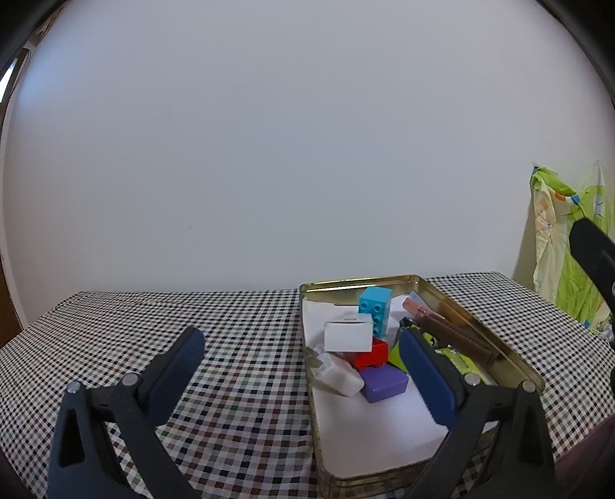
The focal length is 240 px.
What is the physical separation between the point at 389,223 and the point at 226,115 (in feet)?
1.257

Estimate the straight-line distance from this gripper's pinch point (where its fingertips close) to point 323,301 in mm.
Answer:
210

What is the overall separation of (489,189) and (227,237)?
0.603 metres

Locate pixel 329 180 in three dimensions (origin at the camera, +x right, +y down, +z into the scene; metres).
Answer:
(0.050, -0.140, 0.417)

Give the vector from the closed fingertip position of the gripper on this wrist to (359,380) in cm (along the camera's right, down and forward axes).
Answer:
(5.1, 7.5, 5.3)

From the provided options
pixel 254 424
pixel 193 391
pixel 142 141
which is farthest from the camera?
pixel 142 141

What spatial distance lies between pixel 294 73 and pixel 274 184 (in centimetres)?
22.4

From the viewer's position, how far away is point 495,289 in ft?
1.219

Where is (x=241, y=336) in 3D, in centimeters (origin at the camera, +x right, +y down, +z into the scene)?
(-8.3, 10.9, 30.1)

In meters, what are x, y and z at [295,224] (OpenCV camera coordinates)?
(-0.014, -0.061, 0.443)

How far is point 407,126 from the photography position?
14.64 inches

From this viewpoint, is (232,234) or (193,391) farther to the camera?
(232,234)

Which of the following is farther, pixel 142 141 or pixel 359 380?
pixel 142 141

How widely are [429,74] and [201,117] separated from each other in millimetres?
475

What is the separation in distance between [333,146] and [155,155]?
14.68 inches

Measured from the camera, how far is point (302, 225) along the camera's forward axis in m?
0.443

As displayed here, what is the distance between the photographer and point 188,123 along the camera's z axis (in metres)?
0.381

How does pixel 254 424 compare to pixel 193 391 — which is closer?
pixel 254 424

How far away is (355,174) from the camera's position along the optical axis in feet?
1.350

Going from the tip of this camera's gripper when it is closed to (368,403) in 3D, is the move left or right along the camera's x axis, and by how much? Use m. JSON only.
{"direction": "right", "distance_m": 0.062}

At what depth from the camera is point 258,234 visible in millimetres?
449

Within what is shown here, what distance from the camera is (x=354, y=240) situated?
0.451 m

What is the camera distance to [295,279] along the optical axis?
1.548 feet

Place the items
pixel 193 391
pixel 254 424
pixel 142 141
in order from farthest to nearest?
1. pixel 142 141
2. pixel 193 391
3. pixel 254 424

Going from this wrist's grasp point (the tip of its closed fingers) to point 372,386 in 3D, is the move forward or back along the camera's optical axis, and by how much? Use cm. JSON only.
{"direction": "forward", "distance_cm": 4.9}

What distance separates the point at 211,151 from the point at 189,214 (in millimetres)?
136

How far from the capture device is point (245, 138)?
1.293ft
